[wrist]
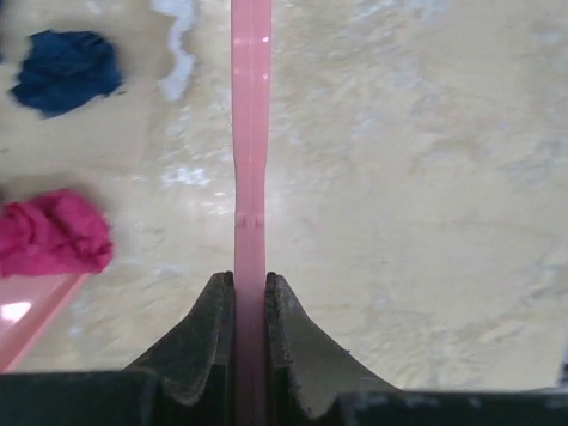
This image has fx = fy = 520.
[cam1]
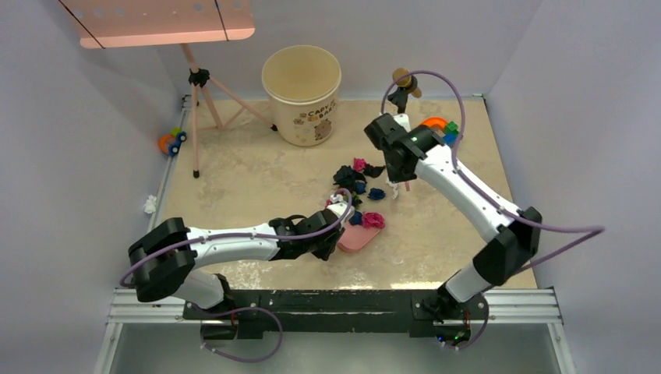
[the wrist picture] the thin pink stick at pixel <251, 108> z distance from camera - 13.0 cm
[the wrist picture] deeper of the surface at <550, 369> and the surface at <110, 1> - the surface at <550, 369>
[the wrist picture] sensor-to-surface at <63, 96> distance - 27.5 cm
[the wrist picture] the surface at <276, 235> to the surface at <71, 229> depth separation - 6.9 cm
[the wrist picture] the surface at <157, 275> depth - 34.3 cm
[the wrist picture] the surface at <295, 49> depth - 32.8 cm
